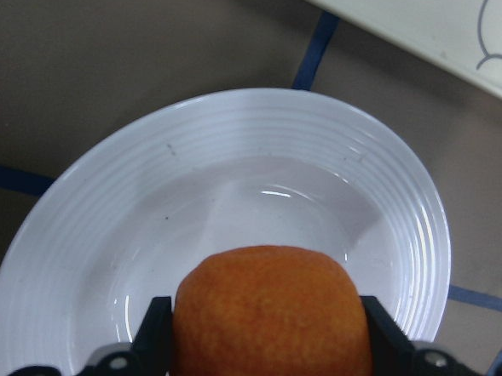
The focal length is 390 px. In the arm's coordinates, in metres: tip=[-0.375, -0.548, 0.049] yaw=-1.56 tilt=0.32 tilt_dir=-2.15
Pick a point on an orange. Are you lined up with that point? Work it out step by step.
Orange: at (262, 310)
Going straight down, the gripper lands at: (227, 253)
Error right in the image ≈ -0.011 m, after correcting for the viewing angle (in raw pixels, the point is right of the landing spot)
Error up in the image ≈ 0.024 m, after correcting for the viewing angle (in raw pixels, the point is below the landing spot)
Image right, in the arm's axes = (cos(yaw), sin(yaw)) = (cos(-1.56), sin(-1.56)) = (0.011, -1.000)
Image up, in the arm's axes = (-sin(yaw), cos(yaw)) = (1.000, 0.011)
Move = error right × image right + error up × image up = -0.011 × (0.011, -1.000) + 0.024 × (1.000, 0.011) = (0.024, 0.011) m
New position = tip + move = (-0.375, -0.548) + (0.024, 0.011) = (-0.351, -0.537) m
Distance to move = √(0.024² + 0.011²) = 0.026 m
Lined up (within 0.02 m)? 0.026 ≥ 0.02, so no
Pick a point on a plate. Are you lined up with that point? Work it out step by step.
Plate: at (227, 169)
Going straight down, the gripper lands at: (227, 253)
Error right in the image ≈ -0.005 m
Error up in the image ≈ 0.053 m
Image right, in the arm's axes = (cos(yaw), sin(yaw)) = (cos(-1.56), sin(-1.56)) = (0.011, -1.000)
Image up, in the arm's axes = (-sin(yaw), cos(yaw)) = (1.000, 0.011)
Move = error right × image right + error up × image up = -0.005 × (0.011, -1.000) + 0.053 × (1.000, 0.011) = (0.053, 0.006) m
New position = tip + move = (-0.375, -0.548) + (0.053, 0.006) = (-0.322, -0.542) m
Distance to move = √(0.053² + 0.006²) = 0.053 m
Lined up (within 0.02 m)? 0.053 ≥ 0.02, so no
